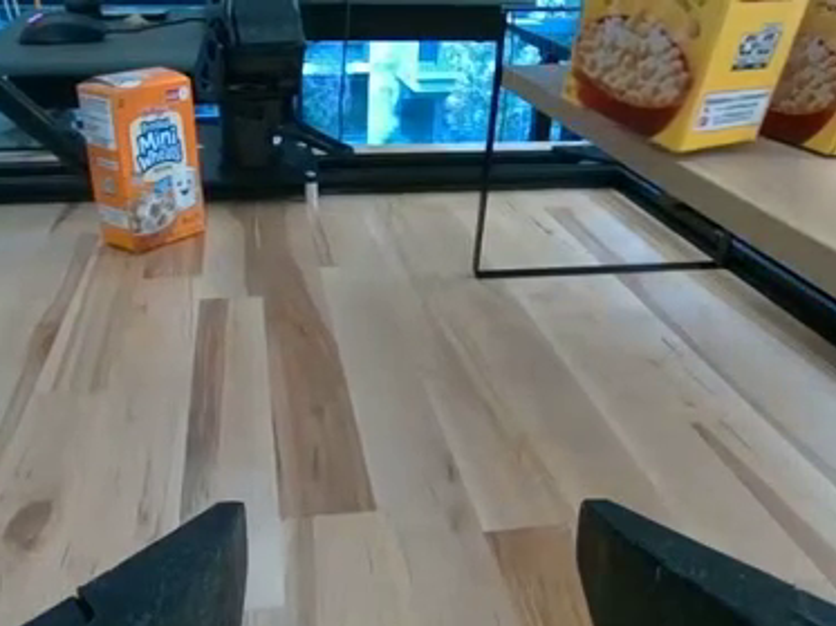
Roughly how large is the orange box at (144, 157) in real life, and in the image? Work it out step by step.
Actual span ≈ 12.8 cm
Endpoints: (130, 73), (159, 246)
Span in the image = √((159 − 130)² + (246 − 73)²) = 175 px
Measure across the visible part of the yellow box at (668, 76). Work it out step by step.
Actual span ≈ 8.3 cm
Endpoints: (568, 76), (776, 76)
Span in the image = 776 − 568 = 208 px
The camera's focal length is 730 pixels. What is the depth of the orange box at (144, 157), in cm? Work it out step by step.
Distance from the camera = focal length × actual span / span in the image = 730 × 12.8 / 175 = 53.4 cm
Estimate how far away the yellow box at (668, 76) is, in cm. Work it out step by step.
Distance from the camera = focal length × actual span / span in the image = 730 × 8.3 / 208 = 29.1 cm
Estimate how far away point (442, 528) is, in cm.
32.1
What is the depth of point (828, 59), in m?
0.280
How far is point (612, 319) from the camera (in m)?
0.494
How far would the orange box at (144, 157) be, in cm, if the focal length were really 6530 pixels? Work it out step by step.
Distance from the camera = focal length × actual span / span in the image = 6530 × 12.8 / 175 = 477.6 cm
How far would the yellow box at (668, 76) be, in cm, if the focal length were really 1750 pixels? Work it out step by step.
Distance from the camera = focal length × actual span / span in the image = 1750 × 8.3 / 208 = 69.8 cm
